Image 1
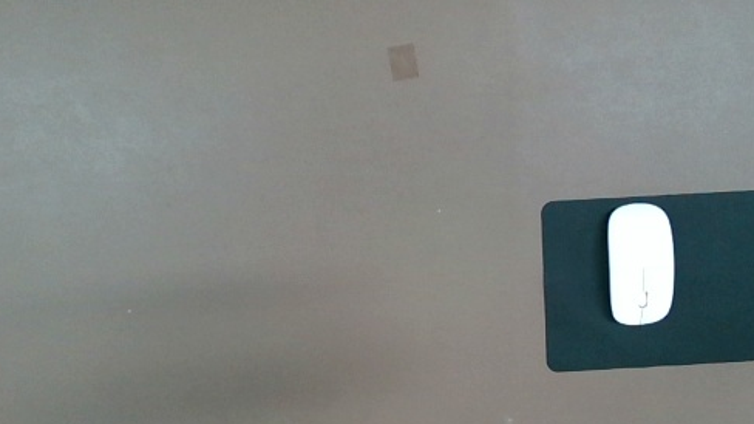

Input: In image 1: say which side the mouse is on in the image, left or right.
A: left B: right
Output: B
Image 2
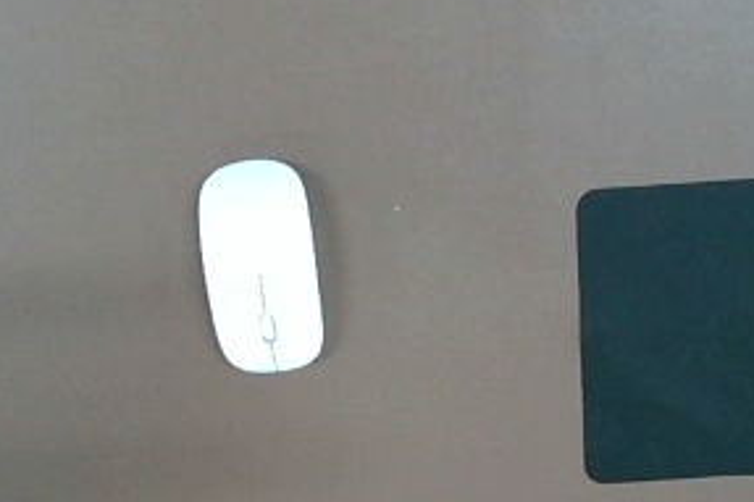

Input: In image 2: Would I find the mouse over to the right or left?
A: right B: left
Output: B
